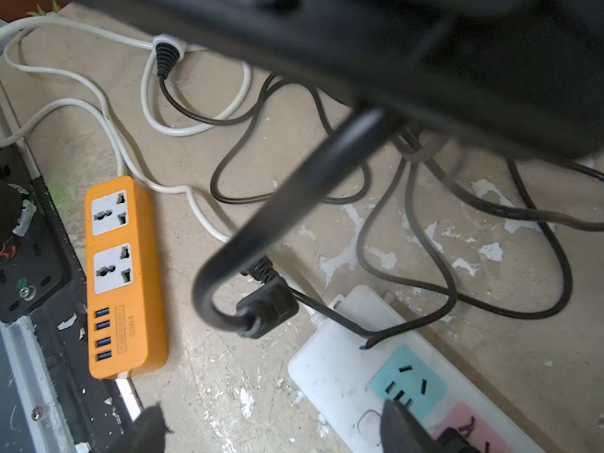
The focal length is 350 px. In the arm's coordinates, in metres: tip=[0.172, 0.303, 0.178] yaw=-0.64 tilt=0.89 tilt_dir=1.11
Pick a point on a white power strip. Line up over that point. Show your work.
White power strip: pixel (339, 370)
Spot straight below the gripper: (317, 405)
Gap right in the image ≈ 0.014 m
Gap up in the image ≈ 0.019 m
Image right, in the arm's axes = (cos(yaw), sin(yaw)) = (cos(-0.64), sin(-0.64)) = (0.802, -0.597)
Image up, in the arm's axes = (-sin(yaw), cos(yaw)) = (0.597, 0.802)
Move = gap right × image right + gap up × image up = 0.014 × (0.802, -0.597) + 0.019 × (0.597, 0.802) = (0.023, 0.007) m
Target = tip + move = (0.172, 0.303) + (0.023, 0.007) = (0.195, 0.310) m
Length of the move = √(0.023² + 0.007²) = 0.024 m
Lined up already (within 0.02 m)? 0.024 ≥ 0.02, so no
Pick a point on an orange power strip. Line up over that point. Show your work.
Orange power strip: pixel (122, 279)
Spot straight below the gripper: (317, 405)
Gap right in the image ≈ -0.154 m
Gap up in the image ≈ 0.083 m
Image right, in the arm's axes = (cos(yaw), sin(yaw)) = (cos(-0.64), sin(-0.64)) = (0.802, -0.597)
Image up, in the arm's axes = (-sin(yaw), cos(yaw)) = (0.597, 0.802)
Move = gap right × image right + gap up × image up = -0.154 × (0.802, -0.597) + 0.083 × (0.597, 0.802) = (-0.074, 0.159) m
Target = tip + move = (0.172, 0.303) + (-0.074, 0.159) = (0.098, 0.462) m
Length of the move = √((-0.074)² + 0.159²) = 0.175 m
Lined up already (within 0.02 m)? 0.175 ≥ 0.02, so no
